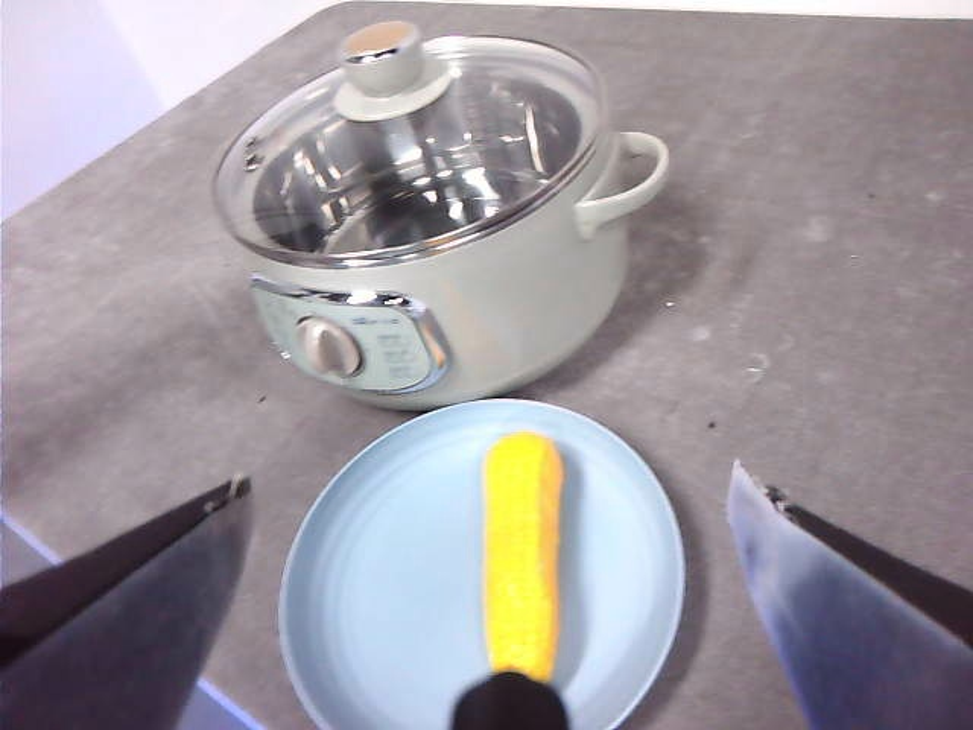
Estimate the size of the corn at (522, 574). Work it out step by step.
Physical size ≈ 11.9 cm
Edges: (522, 432), (522, 672)
Apparent size = 672 - 432 = 240 px
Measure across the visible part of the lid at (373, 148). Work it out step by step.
Physical size ≈ 23.4 cm
Edges: (216, 199), (595, 77)
Apparent size = sqrt((595 - 216)^2 + (199 - 77)^2) = 398 px
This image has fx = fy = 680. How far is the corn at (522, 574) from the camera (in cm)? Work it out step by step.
Depth = focal length * physical size / apparent size = 680 * 11.9 / 240 = 33.7 cm
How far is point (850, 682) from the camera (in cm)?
9.7
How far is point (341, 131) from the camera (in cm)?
47.0
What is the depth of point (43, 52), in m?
1.231
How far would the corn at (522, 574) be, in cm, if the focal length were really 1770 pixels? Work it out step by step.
Depth = focal length * physical size / apparent size = 1770 * 11.9 / 240 = 87.8 cm
